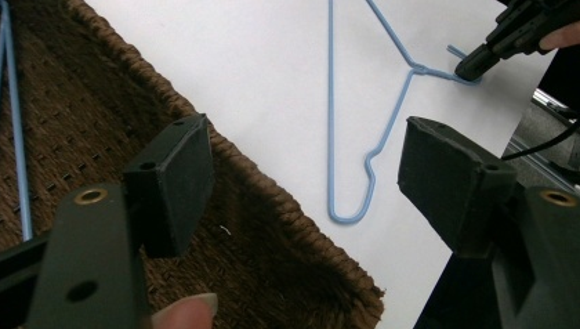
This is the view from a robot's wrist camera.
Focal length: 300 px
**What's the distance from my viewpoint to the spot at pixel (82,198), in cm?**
7.2cm

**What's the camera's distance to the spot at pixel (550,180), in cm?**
117.9cm

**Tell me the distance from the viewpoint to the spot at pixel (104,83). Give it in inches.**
7.8in

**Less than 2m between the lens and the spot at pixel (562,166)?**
yes

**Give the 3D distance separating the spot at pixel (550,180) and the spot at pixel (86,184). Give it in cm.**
152.4cm

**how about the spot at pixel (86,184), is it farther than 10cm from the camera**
yes

